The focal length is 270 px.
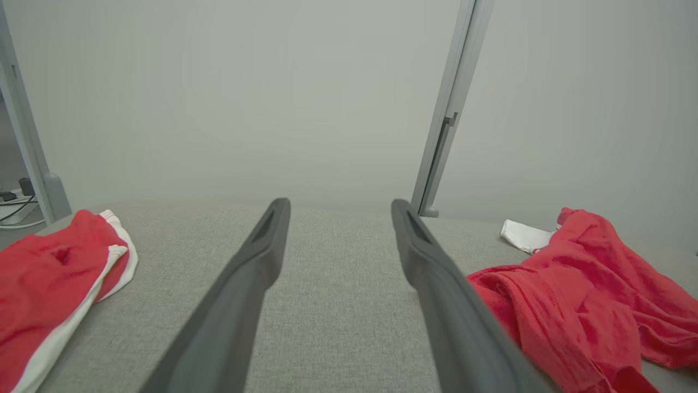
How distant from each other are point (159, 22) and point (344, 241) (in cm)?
59.8

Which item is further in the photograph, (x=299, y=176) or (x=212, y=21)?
(x=299, y=176)

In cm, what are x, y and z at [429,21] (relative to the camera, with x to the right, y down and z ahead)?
(17.3, -35.8, 55.9)

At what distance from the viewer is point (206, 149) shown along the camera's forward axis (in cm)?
65.0

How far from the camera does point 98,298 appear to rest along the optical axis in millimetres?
220

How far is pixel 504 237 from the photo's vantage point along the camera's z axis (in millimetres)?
404

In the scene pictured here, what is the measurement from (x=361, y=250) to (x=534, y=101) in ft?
1.978

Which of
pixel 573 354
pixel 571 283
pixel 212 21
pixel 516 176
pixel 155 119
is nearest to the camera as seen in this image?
pixel 573 354

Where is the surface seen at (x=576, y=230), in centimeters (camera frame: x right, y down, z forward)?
(31.5, 5.7, 35.9)

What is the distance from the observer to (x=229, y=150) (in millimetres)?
654

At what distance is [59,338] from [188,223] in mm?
188

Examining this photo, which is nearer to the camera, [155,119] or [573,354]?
[573,354]

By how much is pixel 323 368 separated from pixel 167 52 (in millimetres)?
671

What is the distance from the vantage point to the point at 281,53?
57.2 cm

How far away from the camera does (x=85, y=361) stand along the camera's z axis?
17.8cm

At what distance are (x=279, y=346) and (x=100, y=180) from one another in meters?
0.766

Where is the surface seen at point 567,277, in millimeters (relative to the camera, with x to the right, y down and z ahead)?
(221, 89, 262)

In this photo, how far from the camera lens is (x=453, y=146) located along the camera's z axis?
0.679 metres

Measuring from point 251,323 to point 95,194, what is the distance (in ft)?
2.945

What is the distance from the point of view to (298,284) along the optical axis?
10.47 inches

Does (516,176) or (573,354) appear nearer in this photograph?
(573,354)

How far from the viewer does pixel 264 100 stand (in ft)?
1.999

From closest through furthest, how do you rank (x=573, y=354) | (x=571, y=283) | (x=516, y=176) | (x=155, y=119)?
(x=573, y=354)
(x=571, y=283)
(x=155, y=119)
(x=516, y=176)
